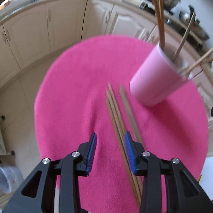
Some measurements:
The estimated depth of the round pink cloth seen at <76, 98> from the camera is 6.7 inches.
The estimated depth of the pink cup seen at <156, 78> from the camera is 5.4 inches.
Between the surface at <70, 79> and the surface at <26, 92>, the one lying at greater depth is the surface at <26, 92>.
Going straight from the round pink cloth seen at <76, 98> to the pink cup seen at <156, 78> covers 5.4 inches.
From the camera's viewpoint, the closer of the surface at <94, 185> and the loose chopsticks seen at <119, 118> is the surface at <94, 185>.
